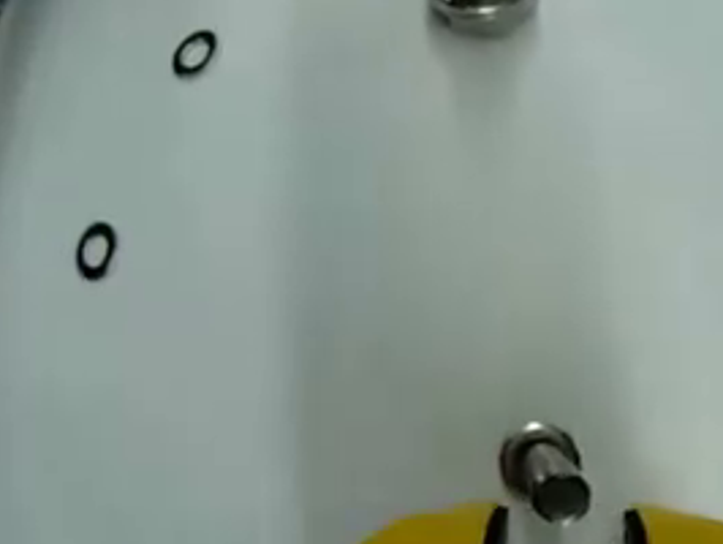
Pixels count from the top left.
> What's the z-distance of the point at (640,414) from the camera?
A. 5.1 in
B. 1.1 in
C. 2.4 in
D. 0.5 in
A
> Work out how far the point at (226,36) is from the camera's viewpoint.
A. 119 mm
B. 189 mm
B
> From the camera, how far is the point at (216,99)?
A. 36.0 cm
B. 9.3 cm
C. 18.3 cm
C
